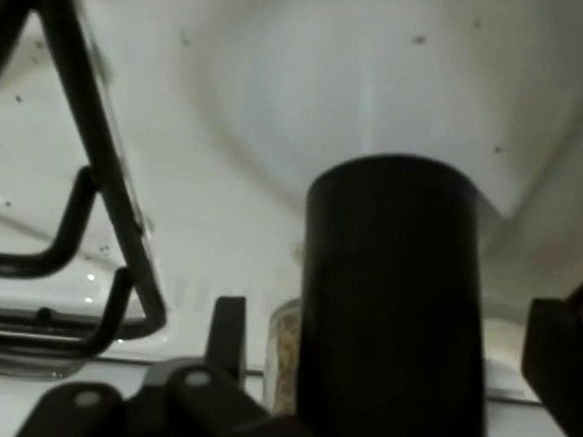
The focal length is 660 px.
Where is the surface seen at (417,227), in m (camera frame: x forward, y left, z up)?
(0.138, -0.026, -0.002)

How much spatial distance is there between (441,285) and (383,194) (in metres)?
0.02

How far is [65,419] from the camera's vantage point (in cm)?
10.3

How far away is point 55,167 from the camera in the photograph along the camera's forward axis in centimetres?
20.2

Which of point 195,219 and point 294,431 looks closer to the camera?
point 294,431

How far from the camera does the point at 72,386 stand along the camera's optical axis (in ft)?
0.36

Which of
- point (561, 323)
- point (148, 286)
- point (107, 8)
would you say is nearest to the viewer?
point (107, 8)

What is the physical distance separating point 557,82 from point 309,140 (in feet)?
0.17

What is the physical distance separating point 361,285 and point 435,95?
40 millimetres

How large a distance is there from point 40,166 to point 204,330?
3.34 inches

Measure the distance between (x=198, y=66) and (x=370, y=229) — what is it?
4.8 cm

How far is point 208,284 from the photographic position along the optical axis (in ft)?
0.70

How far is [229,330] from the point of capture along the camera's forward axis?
139 mm

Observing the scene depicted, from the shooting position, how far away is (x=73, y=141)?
0.625ft

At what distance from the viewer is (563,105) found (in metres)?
0.13

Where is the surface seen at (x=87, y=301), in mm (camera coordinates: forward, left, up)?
(253, 79, -32)

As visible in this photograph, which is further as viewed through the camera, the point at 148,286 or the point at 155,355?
the point at 155,355

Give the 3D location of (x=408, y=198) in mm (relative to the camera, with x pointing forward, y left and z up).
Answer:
(141, -24, 4)

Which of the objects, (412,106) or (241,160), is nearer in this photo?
(412,106)

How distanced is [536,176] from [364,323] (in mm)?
53

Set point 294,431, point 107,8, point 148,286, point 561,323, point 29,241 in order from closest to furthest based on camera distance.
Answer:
point 294,431 < point 107,8 < point 561,323 < point 148,286 < point 29,241

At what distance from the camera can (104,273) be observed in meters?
0.25

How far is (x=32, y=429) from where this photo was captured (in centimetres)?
10.1
